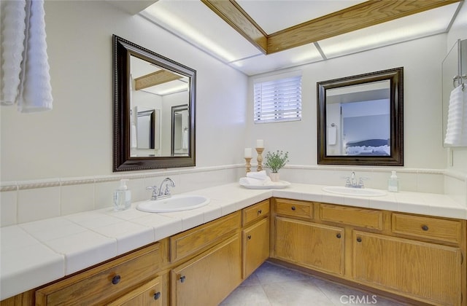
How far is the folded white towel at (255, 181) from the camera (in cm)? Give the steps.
Edges: (238, 182), (272, 182)
True size ~ 35.2 cm
Size in the image = 272 - 238 = 34 px
Focal length ~ 220 px
Depth = focal length * true size / size in the image = 220 * 35.2 / 34 = 227.8 cm
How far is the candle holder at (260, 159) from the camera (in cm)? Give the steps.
Edges: (259, 147), (259, 171)
True size ~ 28.5 cm
Size in the image = 171 - 147 = 24 px
Depth = focal length * true size / size in the image = 220 * 28.5 / 24 = 261.2 cm
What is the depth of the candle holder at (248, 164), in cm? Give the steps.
Edges: (248, 157), (249, 172)
True size ~ 18.7 cm
Size in the image = sqrt((249 - 248)**2 + (172 - 157)**2) = 15 px
Depth = focal length * true size / size in the image = 220 * 18.7 / 15 = 274.3 cm
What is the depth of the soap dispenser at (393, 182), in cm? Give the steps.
Edges: (393, 170), (393, 192)
True size ~ 19.8 cm
Size in the image = 192 - 170 = 22 px
Depth = focal length * true size / size in the image = 220 * 19.8 / 22 = 198.0 cm
